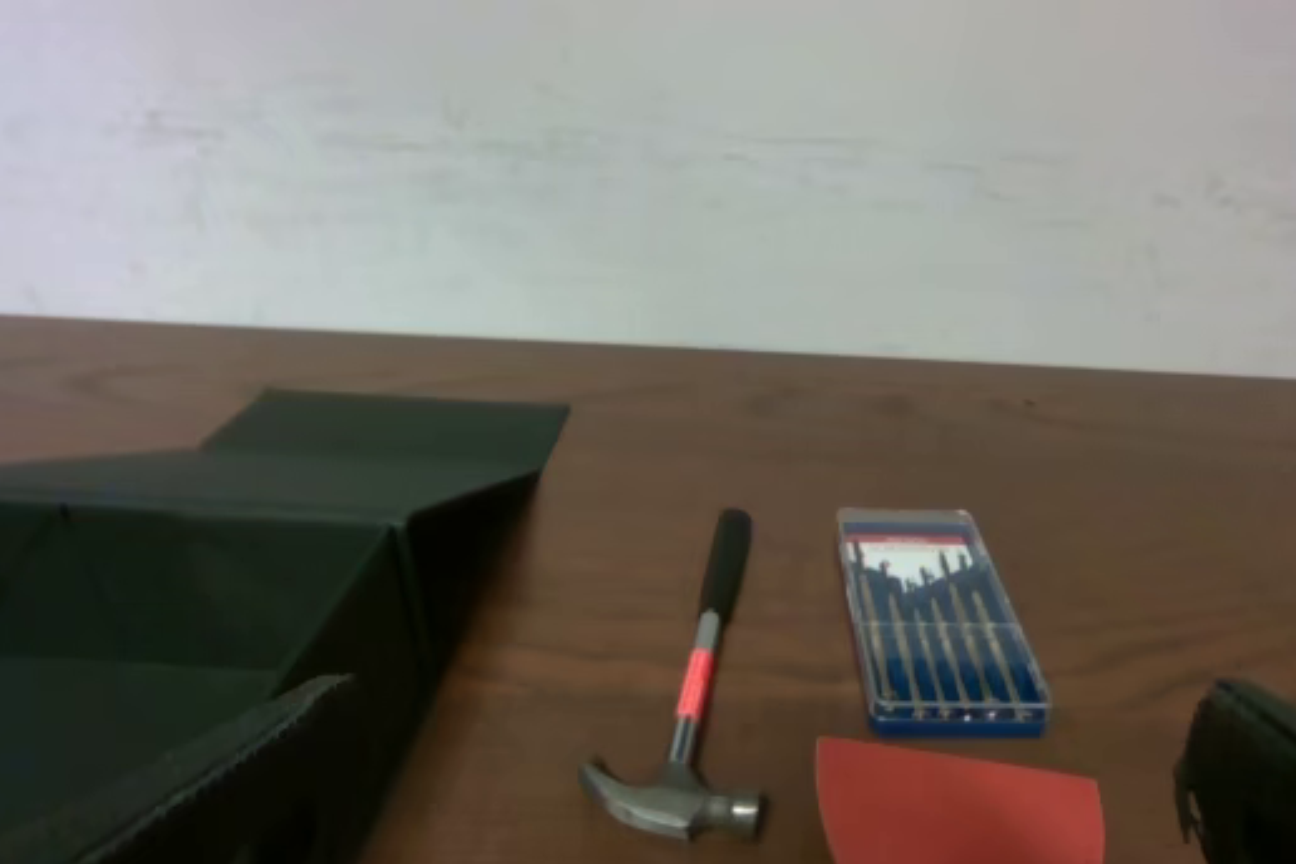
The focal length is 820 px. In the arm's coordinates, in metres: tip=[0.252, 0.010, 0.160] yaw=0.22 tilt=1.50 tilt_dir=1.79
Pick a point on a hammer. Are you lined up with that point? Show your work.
Hammer: at (686, 717)
Going straight down, the gripper lands: below the picture
Offset right in the picture ≈ -0.022 m
Offset up in the picture ≈ 0.149 m
Picture right, in the arm's axes = (cos(yaw), sin(yaw)) = (cos(0.22), sin(0.22)) = (0.976, 0.218)
Picture up, in the arm's axes = (-sin(yaw), cos(yaw)) = (-0.218, 0.976)
Move = offset right · picture right + offset up · picture up = -0.022 · (0.976, 0.218) + 0.149 · (-0.218, 0.976) = (-0.054, 0.141) m
New position = tip + move = (0.252, 0.010) + (-0.054, 0.141) = (0.198, 0.151) m
Distance to move = √((-0.054)² + 0.141²) = 0.151 m
Lined up (within 0.02 m)? 0.151 ≥ 0.02, so no
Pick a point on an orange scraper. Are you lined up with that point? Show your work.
Orange scraper: at (960, 817)
Going straight down, the gripper lands: below the picture
Offset right in the picture ≈ 0.070 m
Offset up in the picture ≈ 0.108 m
Picture right, in the arm's axes = (cos(yaw), sin(yaw)) = (cos(0.22), sin(0.22)) = (0.976, 0.218)
Picture up, in the arm's axes = (-sin(yaw), cos(yaw)) = (-0.218, 0.976)
Move = offset right · picture right + offset up · picture up = 0.070 · (0.976, 0.218) + 0.108 · (-0.218, 0.976) = (0.045, 0.121) m
New position = tip + move = (0.252, 0.010) + (0.045, 0.121) = (0.297, 0.131) m
Distance to move = √(0.045² + 0.121²) = 0.129 m
Lined up (within 0.02 m)? 0.129 ≥ 0.02, so no
